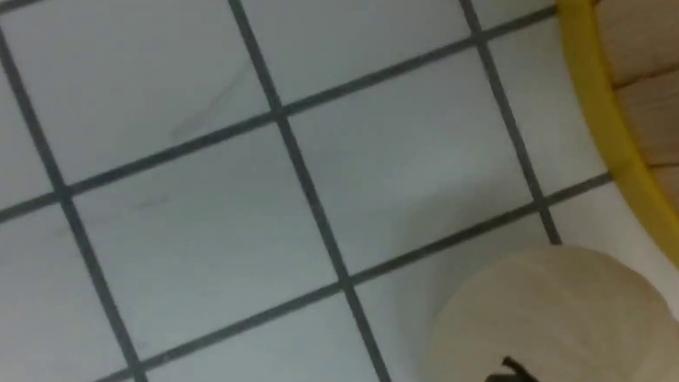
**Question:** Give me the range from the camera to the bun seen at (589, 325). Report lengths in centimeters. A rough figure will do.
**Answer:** 16 cm

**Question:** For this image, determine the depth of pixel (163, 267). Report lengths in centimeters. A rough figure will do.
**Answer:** 17 cm

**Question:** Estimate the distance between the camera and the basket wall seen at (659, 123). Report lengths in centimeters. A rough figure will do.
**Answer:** 16 cm

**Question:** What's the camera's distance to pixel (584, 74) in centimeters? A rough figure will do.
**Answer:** 18 cm

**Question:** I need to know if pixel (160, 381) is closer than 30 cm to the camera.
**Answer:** Yes

